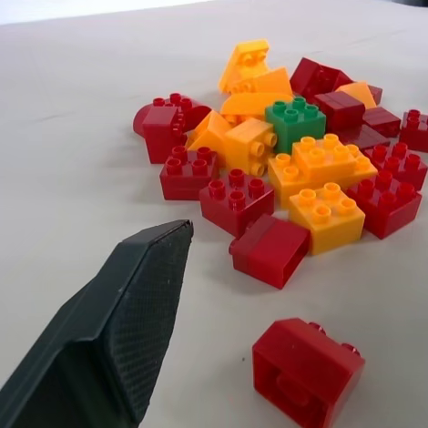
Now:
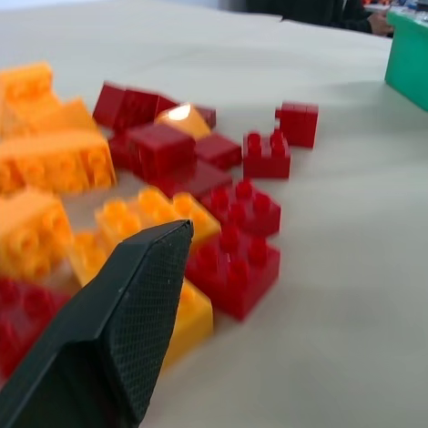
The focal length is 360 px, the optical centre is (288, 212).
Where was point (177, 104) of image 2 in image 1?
[352, 81]
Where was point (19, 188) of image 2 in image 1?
[239, 124]
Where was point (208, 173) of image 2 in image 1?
[370, 136]
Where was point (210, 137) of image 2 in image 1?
[376, 109]
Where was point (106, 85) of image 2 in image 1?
[302, 59]
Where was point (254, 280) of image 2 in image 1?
[398, 209]
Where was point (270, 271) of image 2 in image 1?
[410, 209]
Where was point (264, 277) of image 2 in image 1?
[405, 211]
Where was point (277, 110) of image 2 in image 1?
out of view
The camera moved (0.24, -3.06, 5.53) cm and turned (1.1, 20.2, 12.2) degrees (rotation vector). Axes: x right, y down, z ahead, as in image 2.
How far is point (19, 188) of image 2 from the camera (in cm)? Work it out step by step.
Same point in image 1: (239, 124)
Lens distortion: too large to triangulate
Estimated depth ≈ 19.2 cm
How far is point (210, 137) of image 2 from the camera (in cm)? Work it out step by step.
Same point in image 1: (376, 109)
Lens distortion: small
With the camera's turn undone = (376, 109) rotated by (-1.1, -20.2, -12.2) degrees = (225, 115)
Shift in y = 115 - 137 = -22 px
Pixels from centre = 115 - 212 = -97 px
Depth = (focal length · move down - pixels from centre · move ahead) / shift = (360 · (-3.06) - (-97) · 5.53) / (-22) = (-1101.6 - (-536.41)) / (-22) = -565.19 / (-22) = 25.7 cm
